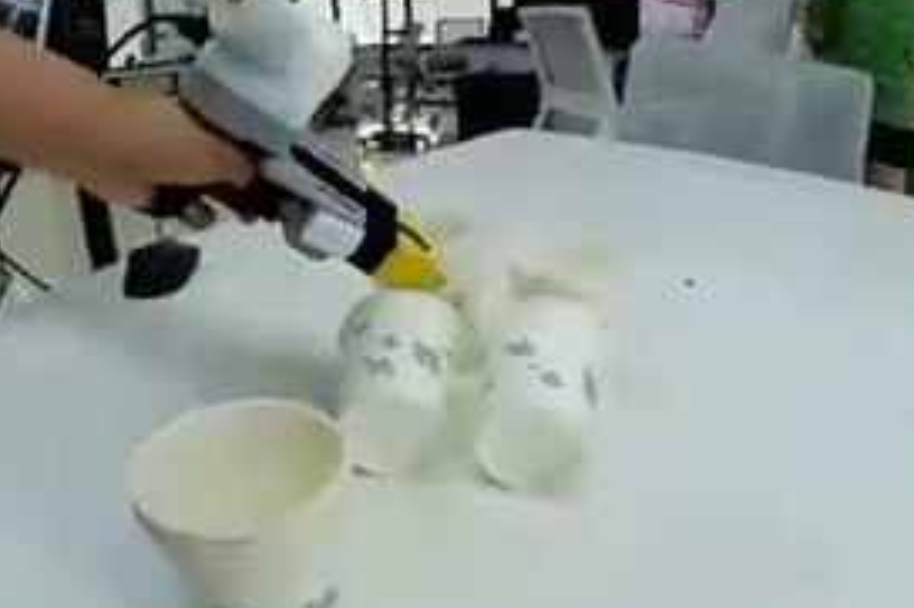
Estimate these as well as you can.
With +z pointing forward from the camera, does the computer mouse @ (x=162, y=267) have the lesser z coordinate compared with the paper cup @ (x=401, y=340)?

No

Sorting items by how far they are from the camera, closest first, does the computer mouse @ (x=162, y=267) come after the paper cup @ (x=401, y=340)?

Yes

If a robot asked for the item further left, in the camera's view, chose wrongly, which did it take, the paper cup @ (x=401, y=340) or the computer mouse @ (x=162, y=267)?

The paper cup

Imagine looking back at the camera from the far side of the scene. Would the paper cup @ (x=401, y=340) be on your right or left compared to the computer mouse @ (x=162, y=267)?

Left

